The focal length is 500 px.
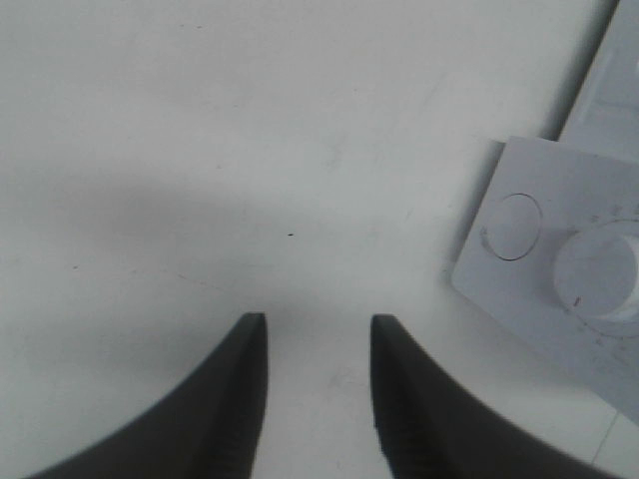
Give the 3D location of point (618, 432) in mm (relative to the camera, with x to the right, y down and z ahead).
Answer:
(258, 184, 435)

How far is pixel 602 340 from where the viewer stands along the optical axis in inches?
8.15

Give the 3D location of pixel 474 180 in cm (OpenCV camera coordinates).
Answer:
(9.1, -2.4, 29.4)

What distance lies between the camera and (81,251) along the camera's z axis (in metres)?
0.230

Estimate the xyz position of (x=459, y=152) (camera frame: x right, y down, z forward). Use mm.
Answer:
(79, -39, 284)

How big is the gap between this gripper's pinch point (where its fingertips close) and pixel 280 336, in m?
0.167

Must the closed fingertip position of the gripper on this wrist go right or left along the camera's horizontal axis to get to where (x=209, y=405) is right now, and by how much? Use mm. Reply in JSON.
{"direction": "left", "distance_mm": 18}

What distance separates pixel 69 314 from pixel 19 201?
5.8 centimetres

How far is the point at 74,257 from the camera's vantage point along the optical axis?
23.0 centimetres

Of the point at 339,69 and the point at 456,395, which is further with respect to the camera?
the point at 339,69

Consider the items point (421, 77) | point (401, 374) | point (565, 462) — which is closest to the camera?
point (565, 462)

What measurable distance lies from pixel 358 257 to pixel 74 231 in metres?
0.145

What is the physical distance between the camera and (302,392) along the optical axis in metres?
0.301

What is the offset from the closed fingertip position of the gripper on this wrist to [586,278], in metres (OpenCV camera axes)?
(0.106, -0.008, 0.081)

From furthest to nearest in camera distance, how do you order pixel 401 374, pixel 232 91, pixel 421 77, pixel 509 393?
1. pixel 509 393
2. pixel 421 77
3. pixel 232 91
4. pixel 401 374

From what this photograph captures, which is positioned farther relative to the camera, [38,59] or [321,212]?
[321,212]

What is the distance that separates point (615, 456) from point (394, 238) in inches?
13.26

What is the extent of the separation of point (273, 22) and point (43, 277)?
15.6cm

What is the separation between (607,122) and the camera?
0.742 ft

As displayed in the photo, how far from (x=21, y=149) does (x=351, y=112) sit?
149mm

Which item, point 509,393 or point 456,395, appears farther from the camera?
point 509,393

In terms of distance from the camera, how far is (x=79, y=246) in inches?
9.02

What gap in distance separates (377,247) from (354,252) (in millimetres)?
14

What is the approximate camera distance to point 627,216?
0.681 feet

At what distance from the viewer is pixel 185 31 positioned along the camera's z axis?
21.6 cm

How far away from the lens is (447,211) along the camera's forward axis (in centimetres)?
29.4

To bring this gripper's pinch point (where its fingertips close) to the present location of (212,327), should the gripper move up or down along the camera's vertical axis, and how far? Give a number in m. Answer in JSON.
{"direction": "down", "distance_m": 0.026}
